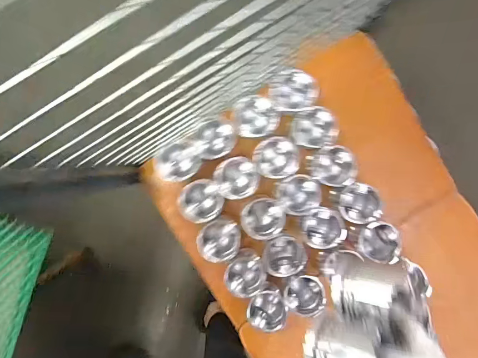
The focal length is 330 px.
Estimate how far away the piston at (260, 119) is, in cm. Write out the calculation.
Opposite edges: (234, 116), (280, 116)
Real size ≈ 10.3 cm
Size in pixels = 280 - 234 = 46 px
Depth = focal length × real size / size in pixels = 330 × 10.3 / 46 = 73.9 cm
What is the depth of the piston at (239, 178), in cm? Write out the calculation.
Opposite edges: (219, 188), (256, 169)
Real size ≈ 9.5 cm
Size in pixels = √((256 - 219)² + (188 - 169)²) = 42 px
Depth = focal length × real size / size in pixels = 330 × 9.5 / 42 = 74.6 cm
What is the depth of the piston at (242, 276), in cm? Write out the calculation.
Opposite edges: (245, 249), (245, 298)
Real size ≈ 11.4 cm
Size in pixels = 298 - 249 = 49 px
Depth = focal length × real size / size in pixels = 330 × 11.4 / 49 = 76.8 cm
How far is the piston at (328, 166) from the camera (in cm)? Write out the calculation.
Opposite edges: (306, 167), (357, 167)
Real size ≈ 11.5 cm
Size in pixels = 357 - 306 = 51 px
Depth = focal length × real size / size in pixels = 330 × 11.5 / 51 = 74.4 cm
